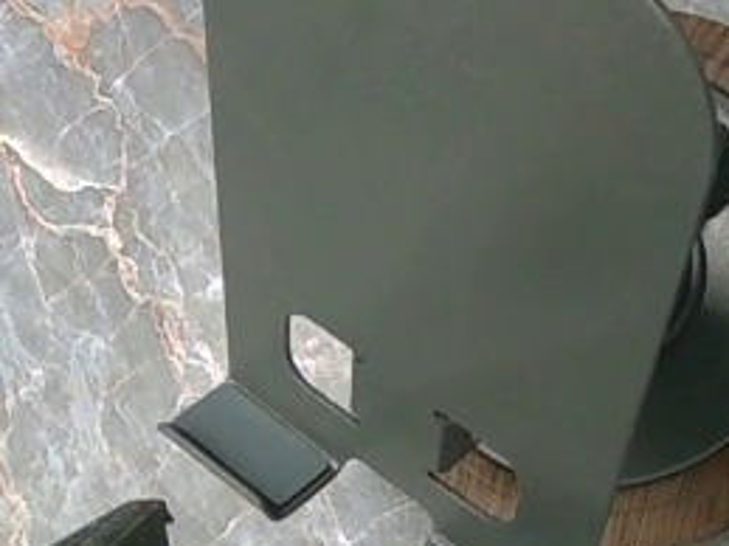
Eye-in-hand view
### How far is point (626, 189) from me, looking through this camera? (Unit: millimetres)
117

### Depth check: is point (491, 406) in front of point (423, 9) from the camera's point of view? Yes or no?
no

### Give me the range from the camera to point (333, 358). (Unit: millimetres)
228

